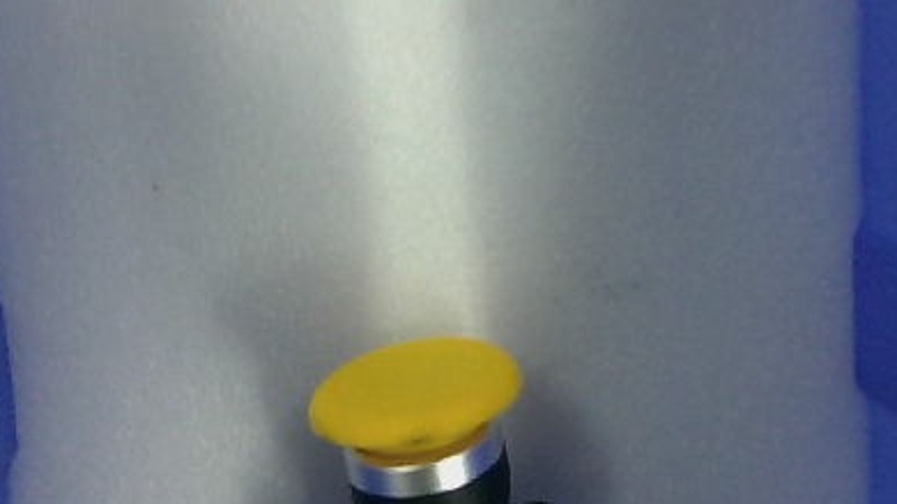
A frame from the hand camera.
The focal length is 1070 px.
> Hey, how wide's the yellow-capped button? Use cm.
about 3.8 centimeters
